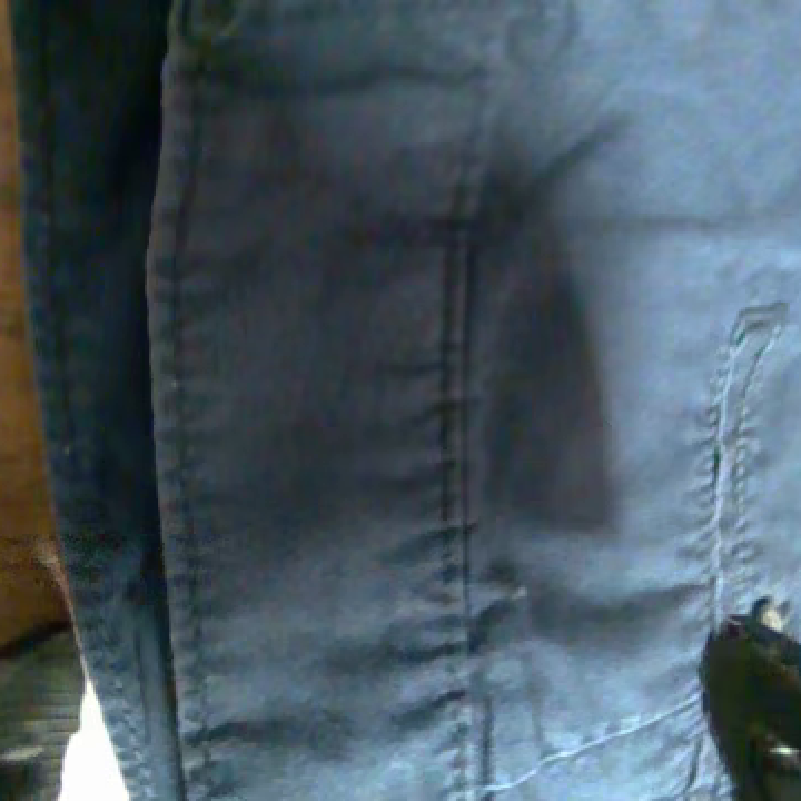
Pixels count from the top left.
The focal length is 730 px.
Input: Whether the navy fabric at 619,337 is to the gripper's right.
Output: Yes.
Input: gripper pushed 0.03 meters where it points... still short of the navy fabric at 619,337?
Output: Yes.
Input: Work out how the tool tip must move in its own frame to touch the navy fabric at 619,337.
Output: Right 0.039 meters, up 0.027 meters, forward 0.046 meters.
